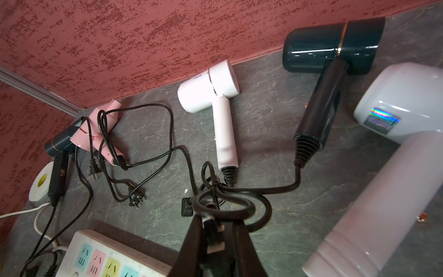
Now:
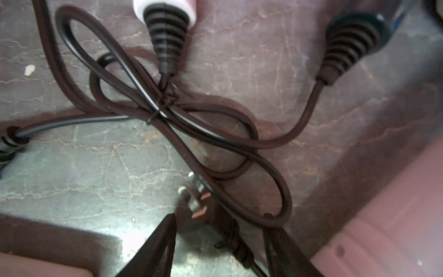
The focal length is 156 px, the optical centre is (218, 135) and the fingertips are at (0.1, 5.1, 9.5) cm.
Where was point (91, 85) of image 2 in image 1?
[201, 188]
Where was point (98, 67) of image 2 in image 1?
[206, 182]
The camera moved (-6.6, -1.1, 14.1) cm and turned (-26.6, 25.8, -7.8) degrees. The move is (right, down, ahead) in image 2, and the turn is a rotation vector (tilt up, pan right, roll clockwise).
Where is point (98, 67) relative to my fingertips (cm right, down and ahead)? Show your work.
Match in image 1: (206, 182)
Lens distortion: small, but non-square pixels can throw off triangulation
Depth by eye: about 8.6 cm
Right of the camera: about -6.7 cm
Down from the camera: about -3.5 cm
Offset = (right, down, depth) - fingertips = (-6.7, -3.5, 8.6) - (0.1, 5.1, 9.5) = (-6.8, -8.6, -0.9) cm
Between the fingers? no
